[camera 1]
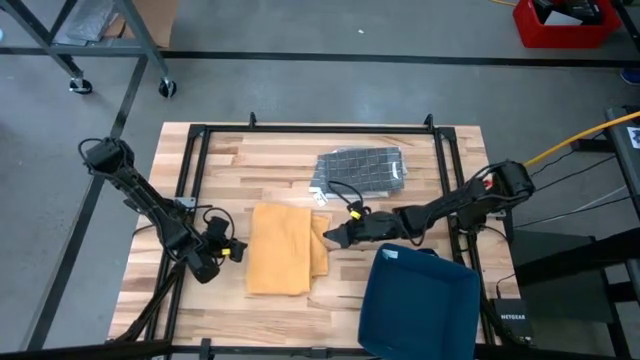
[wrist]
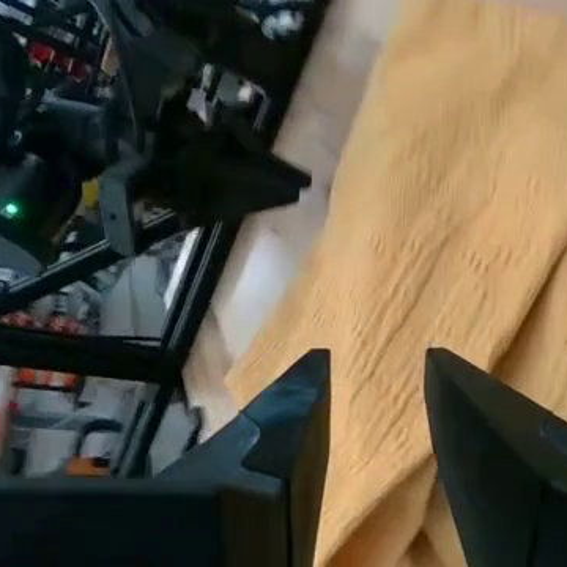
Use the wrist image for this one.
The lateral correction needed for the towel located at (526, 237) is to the right.
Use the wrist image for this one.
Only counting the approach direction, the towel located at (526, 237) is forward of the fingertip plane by 10.5 centimetres.
